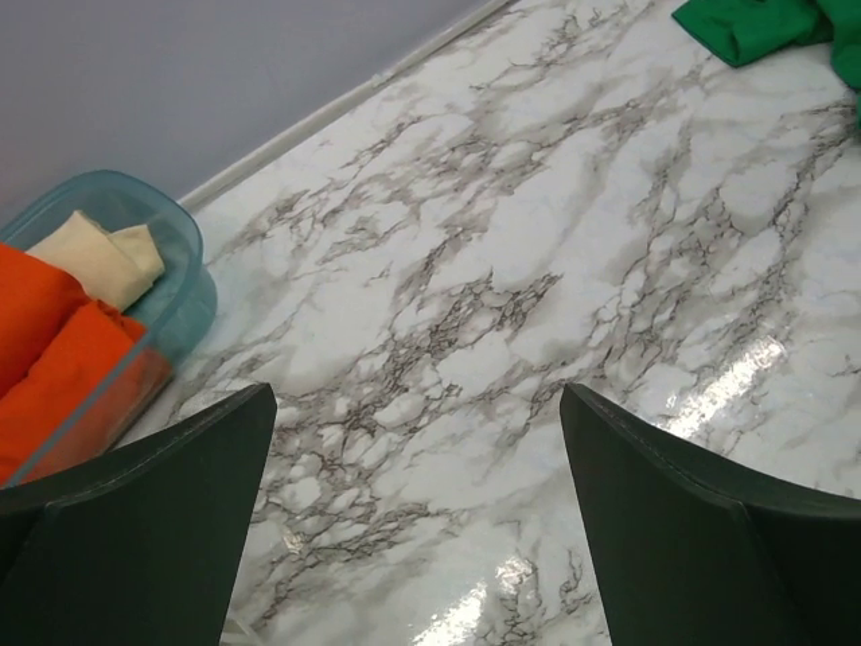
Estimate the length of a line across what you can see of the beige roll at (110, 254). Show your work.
True size ≈ 10.0 cm
Endpoints: (64, 223), (153, 284)
Apparent size = √((153 - 64)² + (284 - 223)²) = 108 px
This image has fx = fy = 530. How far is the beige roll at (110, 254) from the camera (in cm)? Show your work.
Depth = focal length × true size / apparent size = 530 × 10.0 / 108 = 49.1 cm
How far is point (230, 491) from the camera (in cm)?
11.9
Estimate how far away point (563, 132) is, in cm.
50.0
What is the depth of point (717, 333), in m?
0.37
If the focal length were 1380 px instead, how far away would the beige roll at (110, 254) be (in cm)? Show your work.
Depth = focal length × true size / apparent size = 1380 × 10.0 / 108 = 127.8 cm
